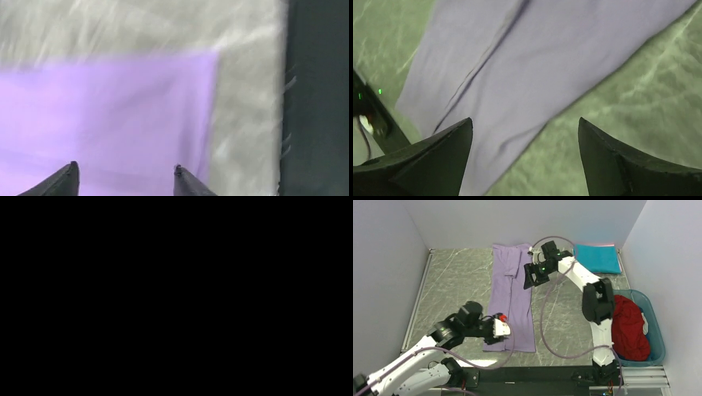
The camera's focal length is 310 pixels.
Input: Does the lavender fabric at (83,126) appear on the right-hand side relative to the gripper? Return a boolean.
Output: False
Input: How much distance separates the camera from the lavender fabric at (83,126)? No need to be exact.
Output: Depth: 34 cm.
